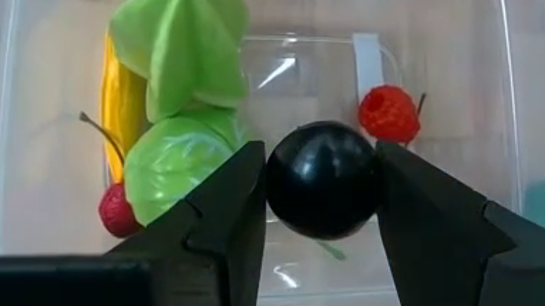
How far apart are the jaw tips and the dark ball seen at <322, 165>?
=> 0.6 inches
